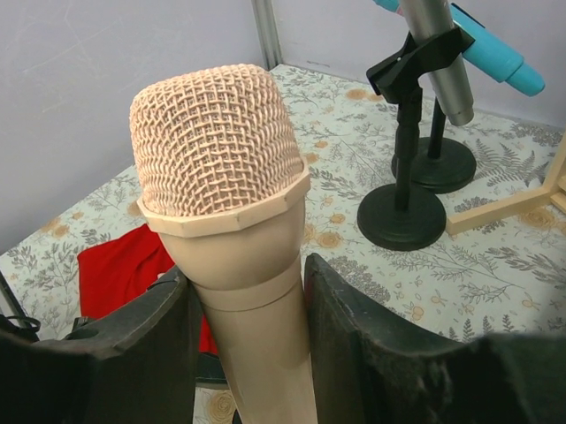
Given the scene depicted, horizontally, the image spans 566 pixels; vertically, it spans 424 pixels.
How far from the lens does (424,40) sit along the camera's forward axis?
0.35 metres

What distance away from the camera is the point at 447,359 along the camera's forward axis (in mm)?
44

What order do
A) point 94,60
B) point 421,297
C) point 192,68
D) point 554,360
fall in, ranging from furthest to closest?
point 192,68 > point 94,60 > point 421,297 > point 554,360

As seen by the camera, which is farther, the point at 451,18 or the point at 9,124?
the point at 9,124

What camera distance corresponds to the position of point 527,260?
0.45 meters

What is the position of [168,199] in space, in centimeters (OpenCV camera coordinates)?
(-2.9, -0.3, 9.6)

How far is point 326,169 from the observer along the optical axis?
609mm

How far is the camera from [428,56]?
350 mm

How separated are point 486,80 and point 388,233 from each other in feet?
1.12

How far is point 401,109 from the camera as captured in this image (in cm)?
39.0

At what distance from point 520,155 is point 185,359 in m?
0.60

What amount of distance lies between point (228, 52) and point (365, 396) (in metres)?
0.86

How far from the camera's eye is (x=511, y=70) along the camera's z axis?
1.366ft

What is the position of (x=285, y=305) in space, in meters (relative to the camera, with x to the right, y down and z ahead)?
(0.000, 0.029, 0.118)

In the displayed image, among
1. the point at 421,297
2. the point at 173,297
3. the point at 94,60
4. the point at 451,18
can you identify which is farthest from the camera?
the point at 94,60

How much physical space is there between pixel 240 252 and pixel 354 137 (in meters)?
0.59

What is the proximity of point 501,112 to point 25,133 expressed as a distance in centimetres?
77.2

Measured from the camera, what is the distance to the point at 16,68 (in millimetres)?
551

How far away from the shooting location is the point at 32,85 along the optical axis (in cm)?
57.5

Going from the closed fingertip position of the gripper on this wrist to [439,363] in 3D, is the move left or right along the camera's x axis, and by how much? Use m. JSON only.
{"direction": "right", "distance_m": 0.030}

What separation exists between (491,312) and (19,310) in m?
0.60

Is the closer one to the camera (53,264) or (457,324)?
(457,324)

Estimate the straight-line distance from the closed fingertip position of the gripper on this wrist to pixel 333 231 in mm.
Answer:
378

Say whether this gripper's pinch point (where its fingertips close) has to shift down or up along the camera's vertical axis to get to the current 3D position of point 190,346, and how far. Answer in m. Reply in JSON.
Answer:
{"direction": "down", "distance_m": 0.022}

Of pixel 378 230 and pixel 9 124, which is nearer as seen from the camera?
pixel 378 230

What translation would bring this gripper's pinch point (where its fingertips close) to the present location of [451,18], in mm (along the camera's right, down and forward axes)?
(155, -185, 189)

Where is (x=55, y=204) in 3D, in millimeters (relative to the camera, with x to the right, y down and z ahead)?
(-423, -14, 679)
